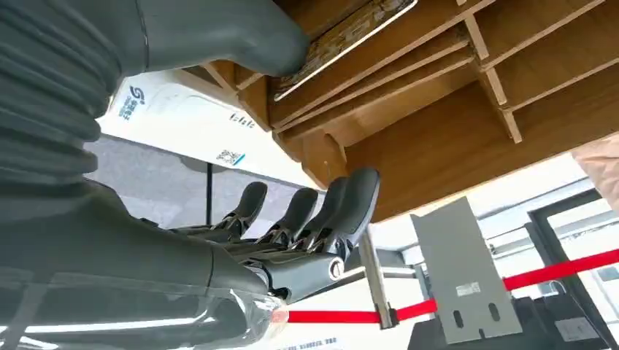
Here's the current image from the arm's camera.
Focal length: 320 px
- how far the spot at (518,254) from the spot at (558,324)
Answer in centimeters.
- around 277.2cm
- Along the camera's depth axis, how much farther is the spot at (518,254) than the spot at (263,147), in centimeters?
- around 287.1cm
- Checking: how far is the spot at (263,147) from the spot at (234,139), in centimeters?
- around 3.0cm
